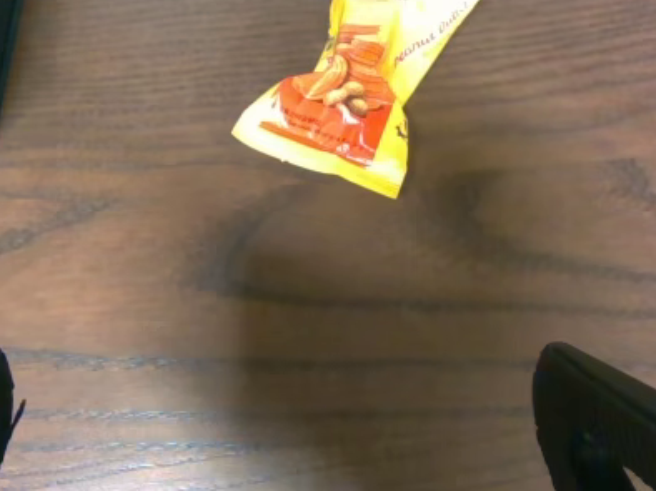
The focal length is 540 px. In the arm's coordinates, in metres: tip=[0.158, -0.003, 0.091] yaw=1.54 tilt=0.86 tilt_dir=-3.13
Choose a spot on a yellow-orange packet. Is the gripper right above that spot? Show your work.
Yellow-orange packet: at (327, 119)
Where the gripper would land: (279, 410)
Gap right in the image ≈ 0.018 m
Gap up in the image ≈ 0.098 m
Image right, in the arm's axes = (cos(yaw), sin(yaw)) = (cos(1.54), sin(1.54)) = (0.031, 1.000)
Image up, in the arm's axes = (-sin(yaw), cos(yaw)) = (-1.000, 0.031)
Move = gap right × image right + gap up × image up = 0.018 × (0.031, 1.000) + 0.098 × (-1.000, 0.031) = (-0.097, 0.021) m
Target = tip + move = (0.158, -0.003) + (-0.097, 0.021) = (0.061, 0.018) m
Length of the move = √((-0.097)² + 0.021²) = 0.099 m
Lined up (within 0.02 m)? 0.099 ≥ 0.02, so no
